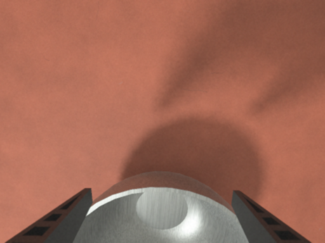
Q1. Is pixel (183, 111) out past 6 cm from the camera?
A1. yes

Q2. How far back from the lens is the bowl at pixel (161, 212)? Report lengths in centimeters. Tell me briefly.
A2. From where the picture was taken, the bowl at pixel (161, 212) is about 17.5 cm away.

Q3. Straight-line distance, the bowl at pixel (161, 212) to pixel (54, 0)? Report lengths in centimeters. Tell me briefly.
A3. Measured point to point, the bowl at pixel (161, 212) and pixel (54, 0) are 22.7 cm apart.

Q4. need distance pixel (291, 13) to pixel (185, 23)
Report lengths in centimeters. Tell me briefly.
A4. Pixel (291, 13) and pixel (185, 23) sit about 8.7 cm from each other.

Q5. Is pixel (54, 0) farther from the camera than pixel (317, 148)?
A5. no

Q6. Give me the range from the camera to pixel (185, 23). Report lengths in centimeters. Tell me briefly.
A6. Measured from the camera, pixel (185, 23) is 13.1 cm away.

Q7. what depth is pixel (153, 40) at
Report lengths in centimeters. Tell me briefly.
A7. In camera coordinates, pixel (153, 40) has a depth of 13.5 cm.

